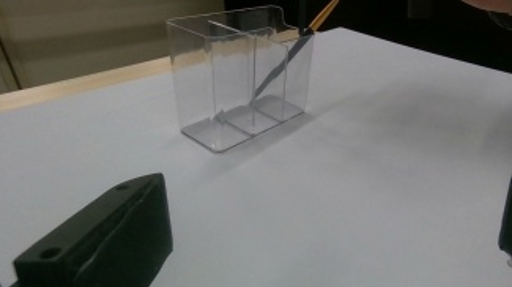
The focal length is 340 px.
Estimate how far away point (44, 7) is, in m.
1.20
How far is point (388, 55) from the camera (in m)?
0.58
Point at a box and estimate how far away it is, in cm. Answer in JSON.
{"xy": [243, 76], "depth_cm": 28.2}
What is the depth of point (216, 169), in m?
0.28
